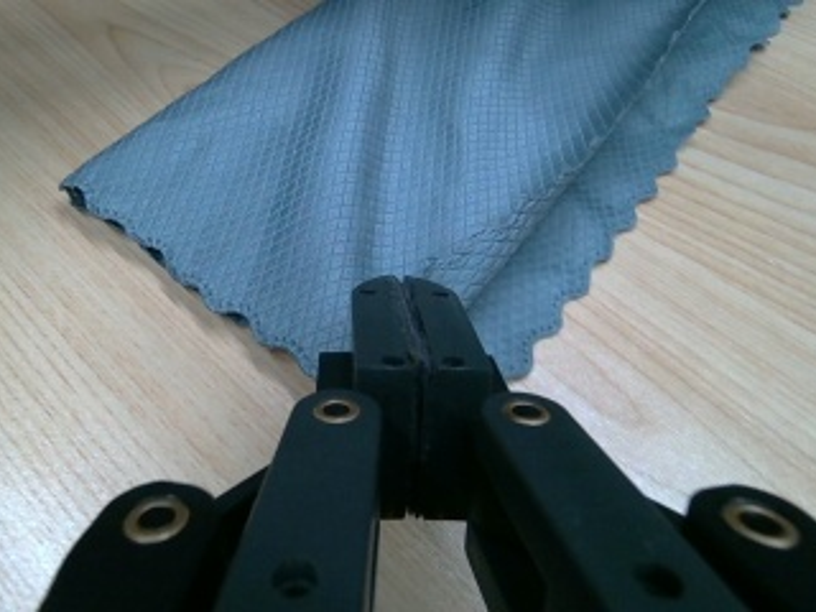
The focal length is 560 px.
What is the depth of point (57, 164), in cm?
15.3
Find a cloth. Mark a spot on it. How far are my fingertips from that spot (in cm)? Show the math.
Where the fingertips would meet: pixel (397, 348), depth ≈ 11.2 cm
Cloth: pixel (434, 138), depth ≈ 15.6 cm
Forward = object depth − fingertip depth = 15.6 − 11.2 = 4.4 cm
Right of the fingertips ≈ 1.4 cm
Down from the fingertips ≈ -5.6 cm
Straight-line distance = √(forward² + right² + down²) = √(4.4² + 1.4² + (-5.6)²) = 7.3 cm
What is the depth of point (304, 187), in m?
0.134
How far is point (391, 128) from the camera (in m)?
0.157
